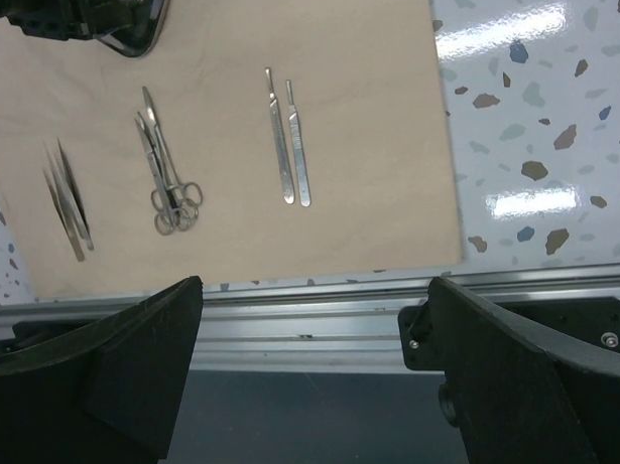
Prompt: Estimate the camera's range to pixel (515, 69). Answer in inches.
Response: 12.7 inches

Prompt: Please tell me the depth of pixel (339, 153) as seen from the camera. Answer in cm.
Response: 38.8 centimetres

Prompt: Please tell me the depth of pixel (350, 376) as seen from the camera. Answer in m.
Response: 0.452 metres

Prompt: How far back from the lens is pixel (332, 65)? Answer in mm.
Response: 368 millimetres

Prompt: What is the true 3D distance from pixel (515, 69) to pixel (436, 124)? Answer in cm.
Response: 7.4 centimetres

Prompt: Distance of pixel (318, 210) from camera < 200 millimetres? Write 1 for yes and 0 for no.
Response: 0

